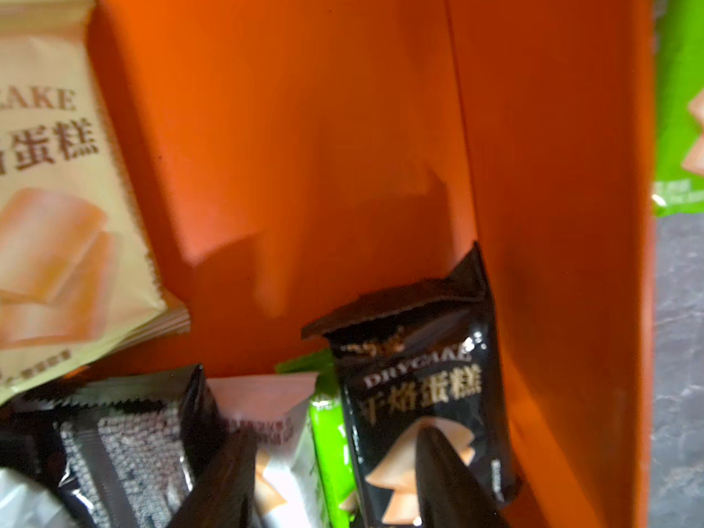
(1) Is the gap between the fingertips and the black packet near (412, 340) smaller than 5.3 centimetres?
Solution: yep
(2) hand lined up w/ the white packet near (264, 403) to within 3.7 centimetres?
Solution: yep
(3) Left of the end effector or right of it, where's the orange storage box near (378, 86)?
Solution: right
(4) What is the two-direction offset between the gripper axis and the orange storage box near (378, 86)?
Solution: right: 1.2 centimetres; up: 7.8 centimetres
